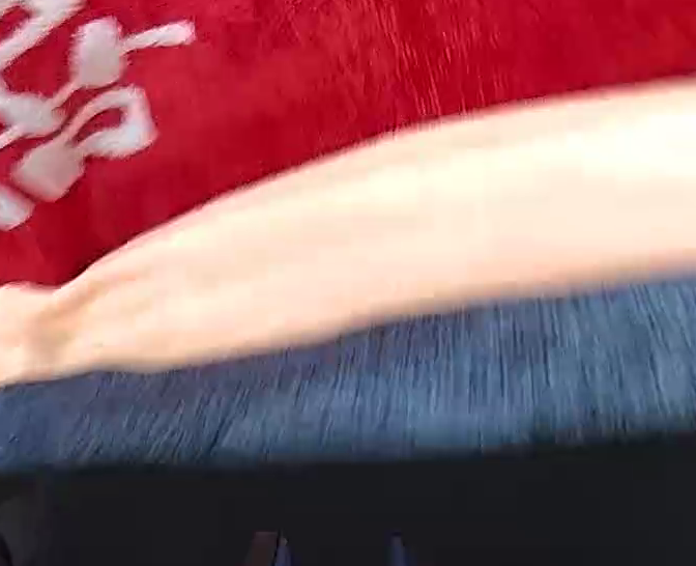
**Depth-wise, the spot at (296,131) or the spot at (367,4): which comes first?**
the spot at (367,4)

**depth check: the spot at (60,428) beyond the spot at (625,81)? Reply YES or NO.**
YES

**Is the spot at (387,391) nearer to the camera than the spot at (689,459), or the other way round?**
the spot at (689,459)

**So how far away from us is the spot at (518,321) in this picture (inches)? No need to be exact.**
7 inches

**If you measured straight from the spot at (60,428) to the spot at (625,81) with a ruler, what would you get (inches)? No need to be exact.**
10 inches

